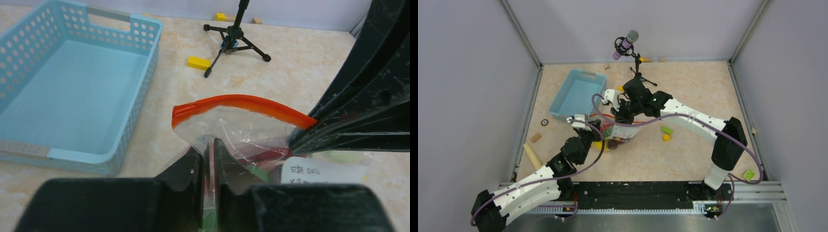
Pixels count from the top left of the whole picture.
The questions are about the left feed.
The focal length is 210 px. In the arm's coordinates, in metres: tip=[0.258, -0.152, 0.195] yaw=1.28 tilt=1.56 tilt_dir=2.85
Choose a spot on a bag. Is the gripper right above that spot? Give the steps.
Bag: pixel (241, 130)
Spot straight below the gripper: (208, 143)
Error right in the image ≈ 0.022 m
Error up in the image ≈ 0.007 m
Image right, in the arm's axes = (cos(yaw), sin(yaw)) = (cos(1.28), sin(1.28)) = (0.287, 0.958)
Image up, in the arm's axes = (-sin(yaw), cos(yaw)) = (-0.958, 0.287)
Move = error right × image right + error up × image up = 0.022 × (0.287, 0.958) + 0.007 × (-0.958, 0.287) = (0.000, 0.023) m
New position = tip + move = (0.258, -0.152) + (0.000, 0.023) = (0.258, -0.129) m
Distance to move = √(0.000² + 0.023²) = 0.023 m
Lined up (within 0.02 m)? 0.023 ≥ 0.02, so no
